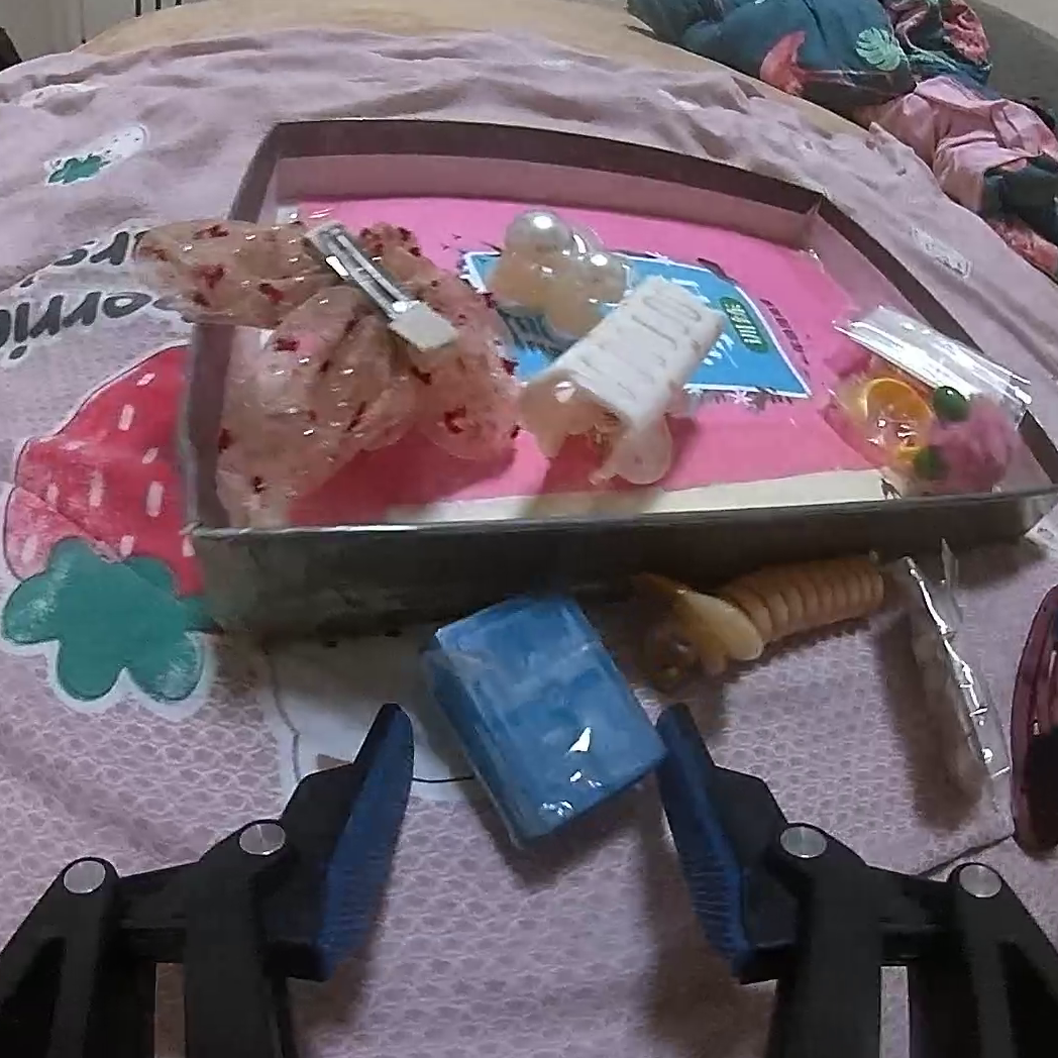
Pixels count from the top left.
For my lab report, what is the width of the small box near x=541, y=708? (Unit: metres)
Approx. 0.03 metres.
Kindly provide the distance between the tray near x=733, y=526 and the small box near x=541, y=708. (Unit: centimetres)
Approx. 5 centimetres.
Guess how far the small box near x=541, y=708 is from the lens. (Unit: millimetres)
Approx. 109 millimetres.
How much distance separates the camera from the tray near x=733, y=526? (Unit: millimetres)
Approx. 124 millimetres.
